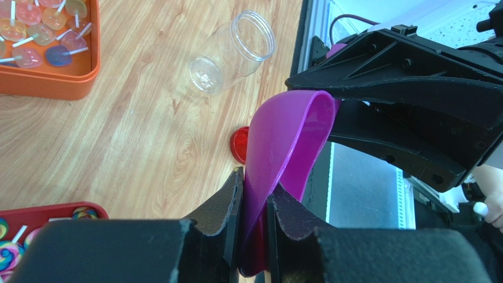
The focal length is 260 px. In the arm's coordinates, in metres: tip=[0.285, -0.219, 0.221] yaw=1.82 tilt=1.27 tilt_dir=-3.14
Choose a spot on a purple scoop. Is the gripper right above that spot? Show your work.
Purple scoop: at (292, 121)
Going straight down, the gripper lands at: (147, 201)
Offset right in the picture ≈ -0.011 m, ignoring height (the point only appears right of the landing spot because of the viewpoint)
Offset up in the picture ≈ 0.018 m
Picture right, in the arm's axes = (cos(yaw), sin(yaw)) = (cos(1.82), sin(1.82)) = (-0.247, 0.969)
Picture up, in the arm's axes = (-sin(yaw), cos(yaw)) = (-0.969, -0.247)
Move = offset right · picture right + offset up · picture up = -0.011 · (-0.247, 0.969) + 0.018 · (-0.969, -0.247) = (-0.015, -0.015) m
Goal = tip + move = (0.285, -0.219) + (-0.015, -0.015) = (0.270, -0.234) m
Distance to move = √((-0.015)² + (-0.015)²) = 0.021 m
Lined up (within 0.02 m)? 0.021 ≥ 0.02, so no
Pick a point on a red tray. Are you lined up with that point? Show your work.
Red tray: at (32, 216)
Going straight down, the gripper lands at: (147, 201)
Offset right in the picture ≈ -0.106 m
Offset up in the picture ≈ -0.022 m
Picture right, in the arm's axes = (cos(yaw), sin(yaw)) = (cos(1.82), sin(1.82)) = (-0.247, 0.969)
Picture up, in the arm's axes = (-sin(yaw), cos(yaw)) = (-0.969, -0.247)
Move = offset right · picture right + offset up · picture up = -0.106 · (-0.247, 0.969) + (-0.022) · (-0.969, -0.247) = (0.048, -0.097) m
Goal = tip + move = (0.285, -0.219) + (0.048, -0.097) = (0.333, -0.316) m
Distance to move = √(0.048² + (-0.097)²) = 0.108 m
Lined up (within 0.02 m)? 0.108 ≥ 0.02, so no
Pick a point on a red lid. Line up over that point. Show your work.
Red lid: at (240, 136)
Going straight down, the gripper lands at: (147, 201)
Offset right in the picture ≈ 0.132 m
Offset up in the picture ≈ 0.113 m
Picture right, in the arm's axes = (cos(yaw), sin(yaw)) = (cos(1.82), sin(1.82)) = (-0.247, 0.969)
Picture up, in the arm's axes = (-sin(yaw), cos(yaw)) = (-0.969, -0.247)
Move = offset right · picture right + offset up · picture up = 0.132 · (-0.247, 0.969) + 0.113 · (-0.969, -0.247) = (-0.142, 0.100) m
Goal = tip + move = (0.285, -0.219) + (-0.142, 0.100) = (0.143, -0.119) m
Distance to move = √((-0.142)² + 0.100²) = 0.174 m
Lined up to begin with (within 0.02 m)? 0.174 ≥ 0.02, so no
